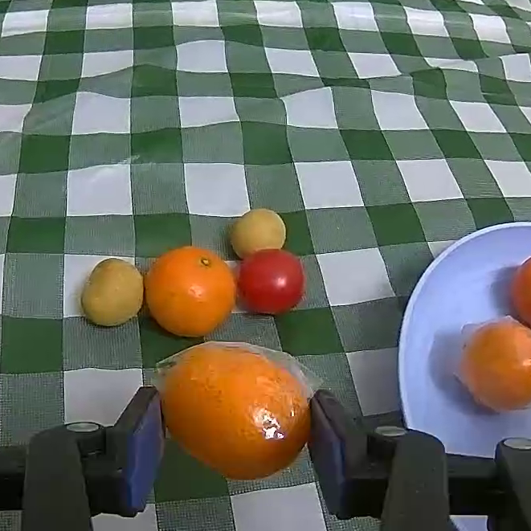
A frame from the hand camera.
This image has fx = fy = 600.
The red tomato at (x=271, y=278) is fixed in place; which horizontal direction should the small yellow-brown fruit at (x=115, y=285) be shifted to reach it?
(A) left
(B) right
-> B
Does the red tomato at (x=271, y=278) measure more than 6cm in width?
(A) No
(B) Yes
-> A
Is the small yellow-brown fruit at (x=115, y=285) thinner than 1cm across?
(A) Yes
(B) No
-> B
